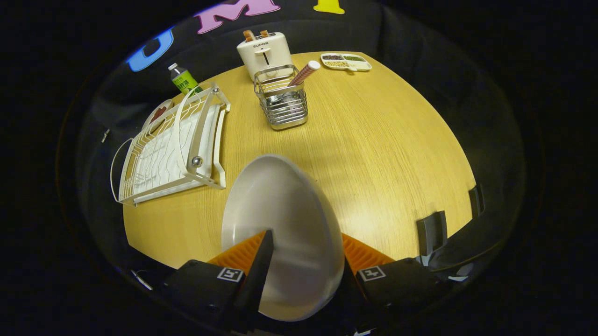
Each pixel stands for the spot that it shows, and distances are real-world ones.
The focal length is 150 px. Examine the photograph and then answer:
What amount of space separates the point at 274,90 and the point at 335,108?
0.146 meters

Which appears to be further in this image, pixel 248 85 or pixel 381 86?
pixel 248 85

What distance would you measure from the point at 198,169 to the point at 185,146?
115mm

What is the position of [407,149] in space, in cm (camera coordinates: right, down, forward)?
(18.3, -4.9, 21.9)

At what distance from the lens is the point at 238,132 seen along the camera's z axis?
27.5cm

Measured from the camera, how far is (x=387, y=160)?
0.217m

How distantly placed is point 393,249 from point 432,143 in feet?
0.784

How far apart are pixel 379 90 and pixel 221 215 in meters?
0.445

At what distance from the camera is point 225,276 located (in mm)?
56

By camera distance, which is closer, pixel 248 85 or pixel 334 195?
pixel 334 195

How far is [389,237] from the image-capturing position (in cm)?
17.4

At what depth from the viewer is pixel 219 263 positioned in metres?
0.075

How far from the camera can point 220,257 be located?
0.276 feet

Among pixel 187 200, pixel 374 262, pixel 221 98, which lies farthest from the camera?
pixel 221 98

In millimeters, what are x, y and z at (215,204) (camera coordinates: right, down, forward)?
(-145, 58, 219)

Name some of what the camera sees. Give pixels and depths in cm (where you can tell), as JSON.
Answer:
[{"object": "green-labelled bottle", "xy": [183, 80]}, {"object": "spoon", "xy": [303, 73], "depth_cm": 13.3}, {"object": "table", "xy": [383, 154], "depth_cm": 22.2}, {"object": "plate", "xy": [280, 233]}, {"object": "pale toaster", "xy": [264, 52]}, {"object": "divided tray", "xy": [345, 61]}]

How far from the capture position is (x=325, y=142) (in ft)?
0.795

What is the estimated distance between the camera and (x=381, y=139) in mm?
233
